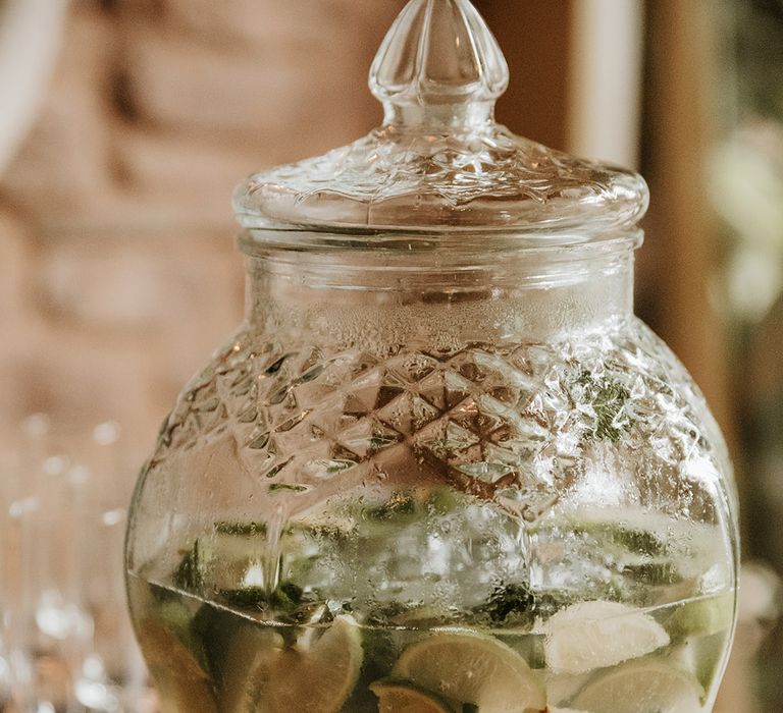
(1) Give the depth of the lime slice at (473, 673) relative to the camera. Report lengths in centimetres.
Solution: About 59.1 cm from the camera.
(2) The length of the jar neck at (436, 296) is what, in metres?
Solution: I make the jar neck at (436, 296) about 0.136 m.
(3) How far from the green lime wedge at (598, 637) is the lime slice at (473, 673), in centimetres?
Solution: It's about 4.4 cm.
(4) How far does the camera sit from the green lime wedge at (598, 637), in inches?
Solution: Somewhere near 23.6 in.
